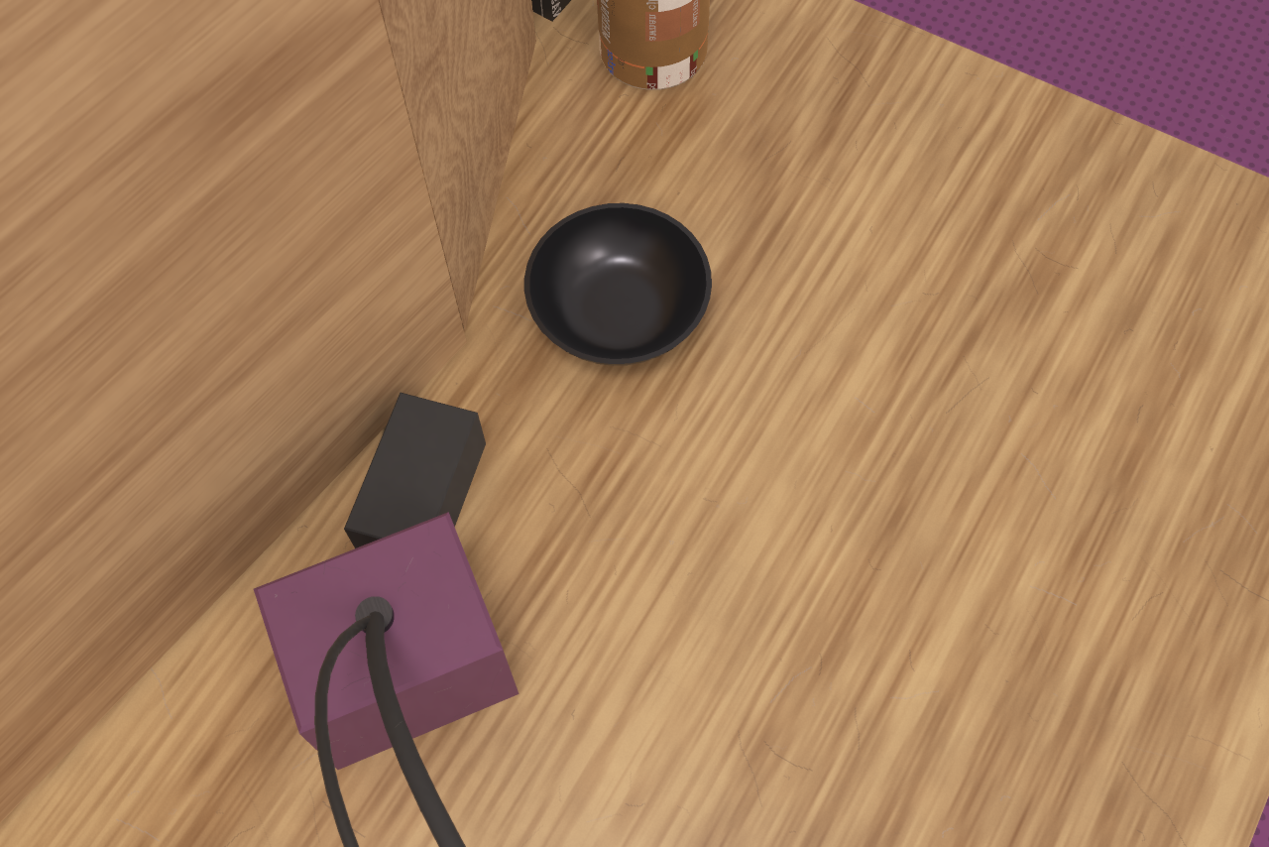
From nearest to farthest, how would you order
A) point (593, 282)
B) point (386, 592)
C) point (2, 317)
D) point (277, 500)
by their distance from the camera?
point (2, 317) < point (386, 592) < point (277, 500) < point (593, 282)

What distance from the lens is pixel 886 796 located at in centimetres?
63.4

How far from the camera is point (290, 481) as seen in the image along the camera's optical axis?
2.190 feet

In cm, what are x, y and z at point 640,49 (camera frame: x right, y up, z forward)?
(0.4, 21.6, 78.0)

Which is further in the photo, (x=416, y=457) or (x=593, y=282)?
(x=593, y=282)

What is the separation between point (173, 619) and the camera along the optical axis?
652mm

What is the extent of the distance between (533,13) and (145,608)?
438 millimetres

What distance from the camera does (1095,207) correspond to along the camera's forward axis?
775 millimetres

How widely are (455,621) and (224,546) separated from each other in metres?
0.14

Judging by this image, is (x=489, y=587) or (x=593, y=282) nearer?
(x=489, y=587)

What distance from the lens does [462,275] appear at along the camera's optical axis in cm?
72.1

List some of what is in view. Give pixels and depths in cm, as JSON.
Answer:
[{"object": "box", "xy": [416, 469], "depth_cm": 66.7}]

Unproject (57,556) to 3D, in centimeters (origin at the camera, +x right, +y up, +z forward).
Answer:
(-23.3, -5.4, 54.4)

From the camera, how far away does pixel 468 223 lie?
2.355ft

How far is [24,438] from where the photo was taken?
19.07 inches

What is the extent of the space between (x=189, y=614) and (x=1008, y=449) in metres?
0.43

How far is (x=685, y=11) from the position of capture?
75.8 centimetres

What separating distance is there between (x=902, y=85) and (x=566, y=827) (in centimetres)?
47.6
